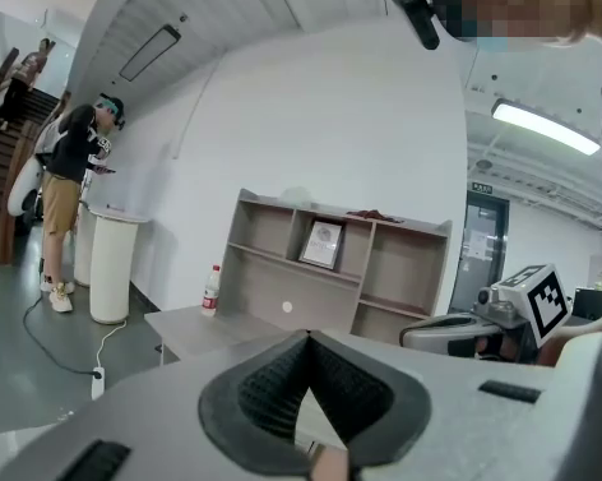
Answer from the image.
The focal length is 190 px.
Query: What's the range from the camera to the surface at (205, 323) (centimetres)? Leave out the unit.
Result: 69.3
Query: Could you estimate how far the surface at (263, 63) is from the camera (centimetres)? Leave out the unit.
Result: 112.2
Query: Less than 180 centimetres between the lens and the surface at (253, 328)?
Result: yes
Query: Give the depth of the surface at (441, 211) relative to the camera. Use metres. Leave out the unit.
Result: 0.646
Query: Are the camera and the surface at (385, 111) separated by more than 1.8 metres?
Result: no
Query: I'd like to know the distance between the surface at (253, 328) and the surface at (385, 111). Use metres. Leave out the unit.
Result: 1.156
